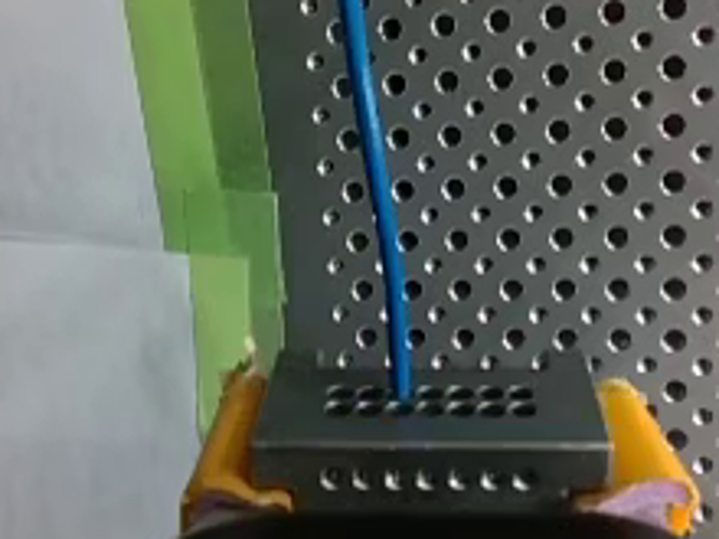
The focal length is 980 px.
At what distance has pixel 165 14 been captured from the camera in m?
0.385

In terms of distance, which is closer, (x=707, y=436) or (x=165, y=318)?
(x=707, y=436)

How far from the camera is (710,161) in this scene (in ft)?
1.121

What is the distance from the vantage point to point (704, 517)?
0.382 metres

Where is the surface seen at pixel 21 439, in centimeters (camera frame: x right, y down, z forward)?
(-15.8, 8.0, 47.4)

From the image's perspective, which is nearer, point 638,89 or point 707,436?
point 638,89

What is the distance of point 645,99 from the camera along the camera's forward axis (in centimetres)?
34.8

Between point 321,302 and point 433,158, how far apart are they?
0.075m

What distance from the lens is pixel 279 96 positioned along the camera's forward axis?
38.1cm

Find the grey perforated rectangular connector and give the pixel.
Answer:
[433,423]

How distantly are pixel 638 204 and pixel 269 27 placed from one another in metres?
0.153

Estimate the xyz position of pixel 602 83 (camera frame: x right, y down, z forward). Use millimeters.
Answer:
(86, -66, 344)

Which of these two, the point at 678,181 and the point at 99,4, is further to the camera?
the point at 99,4

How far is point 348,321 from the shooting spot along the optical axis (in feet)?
1.308

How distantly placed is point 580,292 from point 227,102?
155mm

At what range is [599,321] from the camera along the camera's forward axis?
1.212 feet

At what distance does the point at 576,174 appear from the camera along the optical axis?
0.356 meters

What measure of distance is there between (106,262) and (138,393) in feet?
0.199
